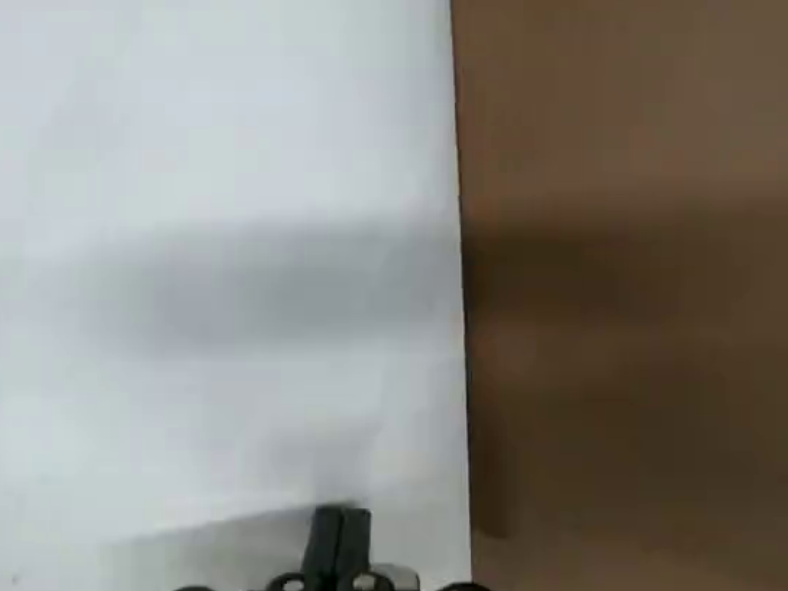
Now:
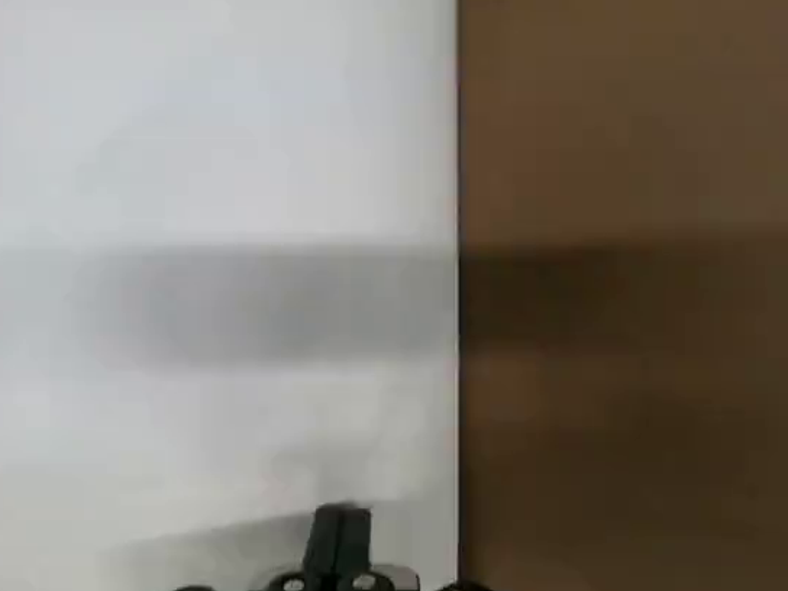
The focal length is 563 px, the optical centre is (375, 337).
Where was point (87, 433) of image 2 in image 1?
[128, 428]
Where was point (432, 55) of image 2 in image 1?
[423, 32]
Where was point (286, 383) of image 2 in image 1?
[311, 363]
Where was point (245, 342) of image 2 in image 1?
[269, 328]
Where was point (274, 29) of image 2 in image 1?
[268, 22]
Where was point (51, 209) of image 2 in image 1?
[74, 216]
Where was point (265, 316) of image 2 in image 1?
[286, 301]
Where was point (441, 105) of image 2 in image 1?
[435, 80]
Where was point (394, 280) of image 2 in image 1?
[406, 255]
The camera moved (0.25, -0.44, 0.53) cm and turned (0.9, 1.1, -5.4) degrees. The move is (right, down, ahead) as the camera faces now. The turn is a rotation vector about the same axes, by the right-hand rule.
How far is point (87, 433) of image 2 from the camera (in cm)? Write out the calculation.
Same point in image 1: (128, 428)
Lens distortion: small
With the camera's turn undone = (128, 428) rotated by (-0.9, -1.1, 5.4) degrees = (106, 413)
Shift in y = 413 − 433 = -20 px
Pixels from centre = 413 − 337 = 76 px
Depth = (focal length × move down − pixels from centre × move ahead) ÷ shift = (563 × (-0.44) − 76 × 0.53) ÷ (-20) = (-247.72 − 40.28) ÷ (-20) = -288 ÷ (-20) = 14.4 cm
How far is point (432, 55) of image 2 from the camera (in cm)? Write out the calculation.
Same point in image 1: (423, 32)
Lens distortion: small
With the camera's turn undone = (423, 32) rotated by (-0.9, -1.1, 5.4) degrees = (440, 49)
Shift in x = 440 − 432 = 8 px, too small to triangulate
Depth by eye ≈ 15.9 cm
